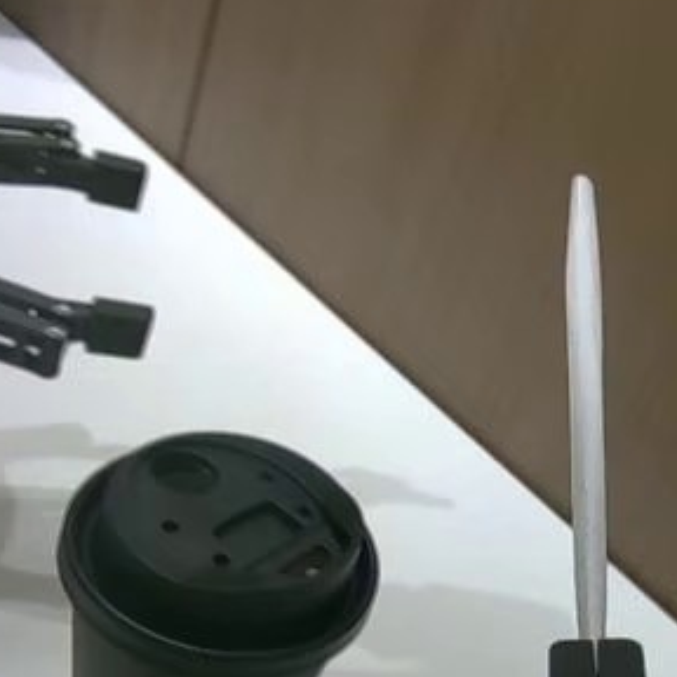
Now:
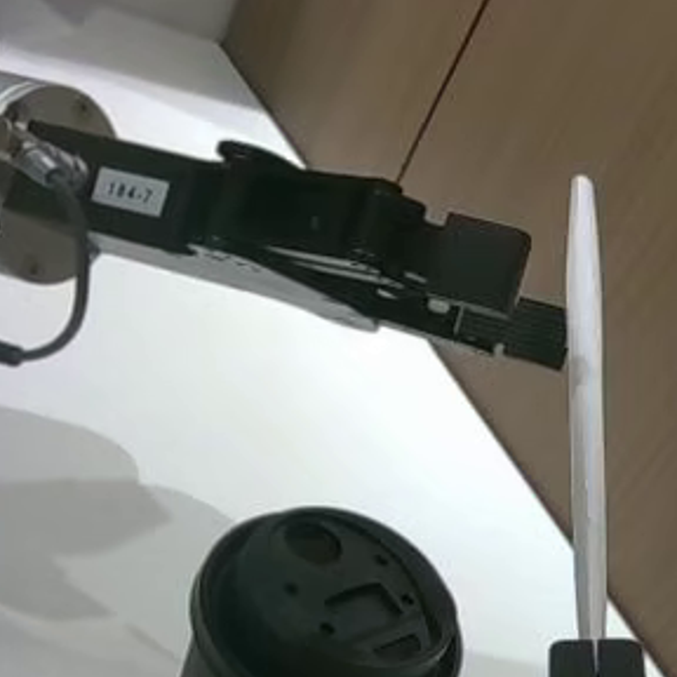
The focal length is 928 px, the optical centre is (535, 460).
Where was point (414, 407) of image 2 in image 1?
[271, 327]
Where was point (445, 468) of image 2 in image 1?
[319, 383]
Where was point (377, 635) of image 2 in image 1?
[279, 555]
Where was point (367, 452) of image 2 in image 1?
[231, 382]
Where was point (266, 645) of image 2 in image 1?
[156, 592]
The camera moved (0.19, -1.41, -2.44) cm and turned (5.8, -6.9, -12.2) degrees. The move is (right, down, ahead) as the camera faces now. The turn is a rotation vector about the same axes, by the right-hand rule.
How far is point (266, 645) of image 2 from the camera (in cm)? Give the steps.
Match in image 1: (156, 592)
Lens distortion: small
Corrected for the turn = (156, 592) rotated by (-5.8, 6.9, 12.2) degrees = (247, 611)
Parallax in y = 611 - 645 = -34 px
Pixels from centre = 611 - 460 = 151 px
Depth = (focal length * move down - pixels from centre * move ahead) / parallax = (928 * (-1.41) - 151 * (-2.44)) / (-34) = (-1308.48 - (-368.44)) / (-34) = -940.04 / (-34) = 27.6 cm
